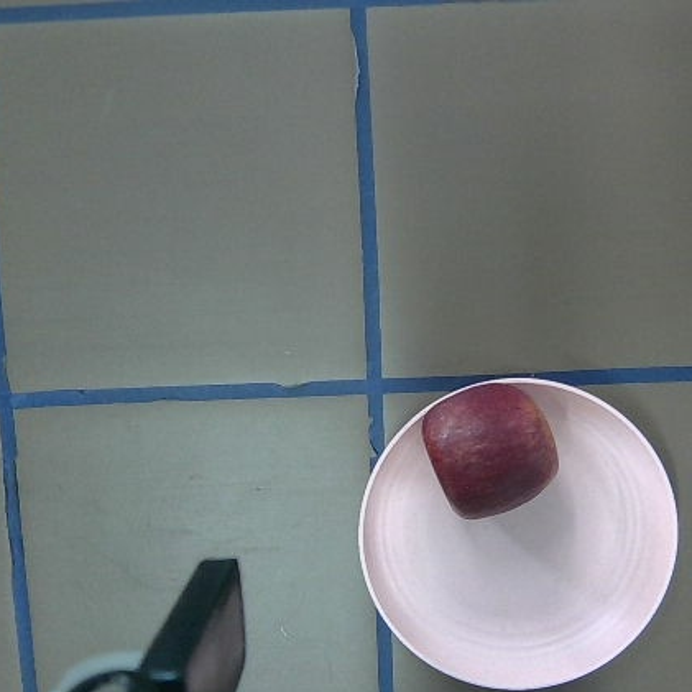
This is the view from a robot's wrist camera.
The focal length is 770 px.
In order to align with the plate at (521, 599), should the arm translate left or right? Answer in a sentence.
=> Aligning the TCP with the plate at (521, 599) requires a shift to the right.
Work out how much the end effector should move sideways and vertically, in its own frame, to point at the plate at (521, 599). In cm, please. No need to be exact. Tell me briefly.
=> It's 5 centimeters right and 17 centimeters down.
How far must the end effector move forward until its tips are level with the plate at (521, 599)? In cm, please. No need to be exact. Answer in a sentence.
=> The forward distance from the fingertips along the gripper's pointing direction to the plate at (521, 599) is 32 centimeters.
